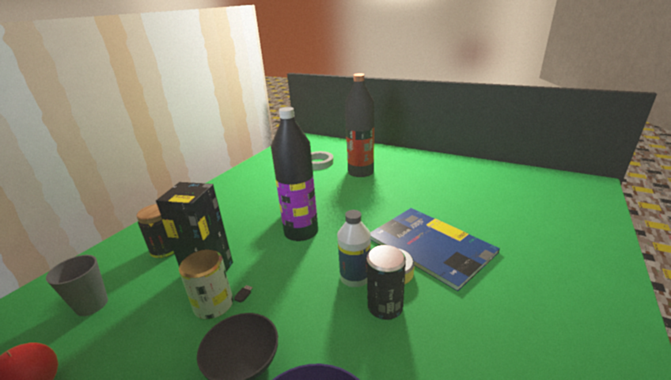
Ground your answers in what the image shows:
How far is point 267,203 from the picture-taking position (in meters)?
1.00

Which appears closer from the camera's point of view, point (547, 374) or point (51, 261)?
point (547, 374)

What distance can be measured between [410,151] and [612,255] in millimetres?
683

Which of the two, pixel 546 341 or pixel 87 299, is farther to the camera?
pixel 87 299

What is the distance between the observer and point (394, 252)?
1.948 ft

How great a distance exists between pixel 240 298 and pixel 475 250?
503 mm

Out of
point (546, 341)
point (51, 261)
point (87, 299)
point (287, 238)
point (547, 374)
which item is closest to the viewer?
point (547, 374)

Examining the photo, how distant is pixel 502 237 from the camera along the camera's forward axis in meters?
0.81

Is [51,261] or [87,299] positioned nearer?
[87,299]

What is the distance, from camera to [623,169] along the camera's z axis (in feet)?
3.29

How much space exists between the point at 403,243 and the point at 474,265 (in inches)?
6.12

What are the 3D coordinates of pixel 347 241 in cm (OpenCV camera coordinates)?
(2.3, 9.5, 64.7)

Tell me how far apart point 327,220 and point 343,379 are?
0.46 metres

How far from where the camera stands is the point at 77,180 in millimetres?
940

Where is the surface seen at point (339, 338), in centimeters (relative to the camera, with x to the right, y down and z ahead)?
(0.7, 25.4, 59.3)

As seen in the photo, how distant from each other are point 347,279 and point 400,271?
0.15 metres

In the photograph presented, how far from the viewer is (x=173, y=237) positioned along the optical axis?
2.206ft

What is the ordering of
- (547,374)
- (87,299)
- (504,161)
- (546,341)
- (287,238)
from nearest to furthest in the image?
1. (547,374)
2. (546,341)
3. (87,299)
4. (287,238)
5. (504,161)

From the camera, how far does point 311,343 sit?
1.923 ft

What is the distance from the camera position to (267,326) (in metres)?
0.59

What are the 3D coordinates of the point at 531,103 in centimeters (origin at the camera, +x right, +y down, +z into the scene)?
(58.8, -26.0, 104.1)

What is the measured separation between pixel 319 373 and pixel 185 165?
96.6cm

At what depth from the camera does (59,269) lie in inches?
25.92
